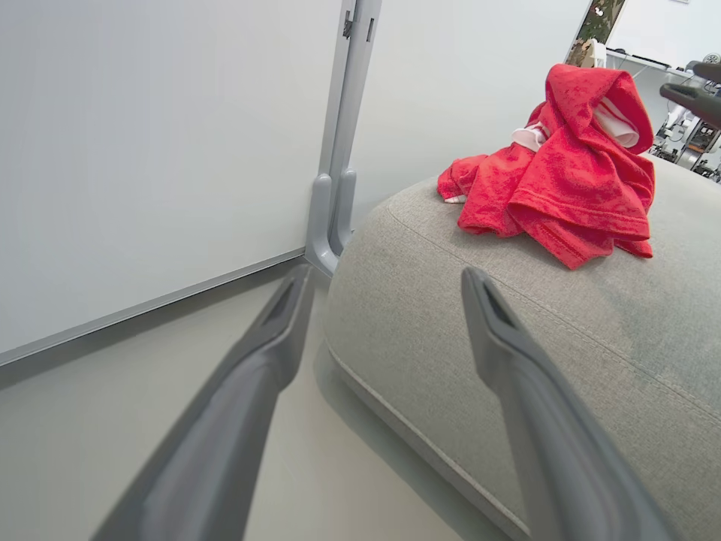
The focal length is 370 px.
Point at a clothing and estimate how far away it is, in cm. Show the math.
Location: (561, 188)
Edge pixels: (453, 162), (652, 169)
Apparent size = √((652 - 453)² + (169 - 162)²) = 199 px
Real size ≈ 20.0 cm
Distance = focal length · real size / apparent size = 370 · 20.0 / 199 = 37.2 cm
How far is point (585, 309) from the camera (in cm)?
32.4
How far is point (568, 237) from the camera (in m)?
0.344
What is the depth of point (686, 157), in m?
2.093
